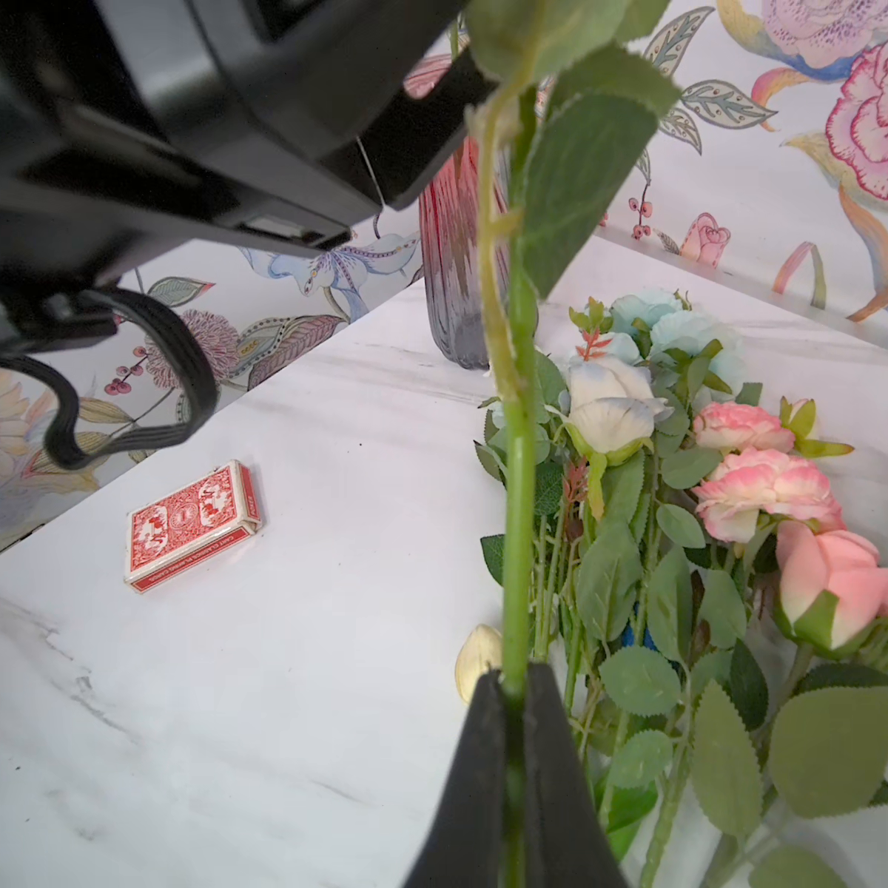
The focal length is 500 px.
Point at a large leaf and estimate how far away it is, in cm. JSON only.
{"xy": [726, 775], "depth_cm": 22.6}
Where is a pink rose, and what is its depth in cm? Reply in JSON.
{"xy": [770, 482], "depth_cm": 26.8}
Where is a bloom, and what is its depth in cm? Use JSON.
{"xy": [825, 562], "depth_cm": 25.0}
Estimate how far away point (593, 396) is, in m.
0.295
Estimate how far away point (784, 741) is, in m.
0.231
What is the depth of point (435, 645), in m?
0.317
